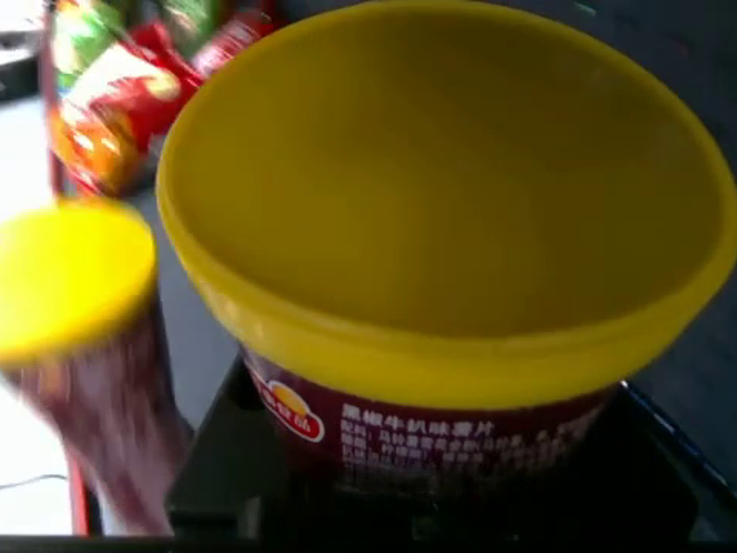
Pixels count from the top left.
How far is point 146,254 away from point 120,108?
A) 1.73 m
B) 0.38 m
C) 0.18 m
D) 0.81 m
B
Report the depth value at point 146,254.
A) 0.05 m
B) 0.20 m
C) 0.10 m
B
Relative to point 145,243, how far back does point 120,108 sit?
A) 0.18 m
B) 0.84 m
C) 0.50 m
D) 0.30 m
D
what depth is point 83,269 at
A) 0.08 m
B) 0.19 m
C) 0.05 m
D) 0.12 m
B
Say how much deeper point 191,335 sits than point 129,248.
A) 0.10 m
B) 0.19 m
B
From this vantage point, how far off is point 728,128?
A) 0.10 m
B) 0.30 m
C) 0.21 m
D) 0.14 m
C
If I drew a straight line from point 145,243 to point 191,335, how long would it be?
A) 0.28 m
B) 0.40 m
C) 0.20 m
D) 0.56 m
C
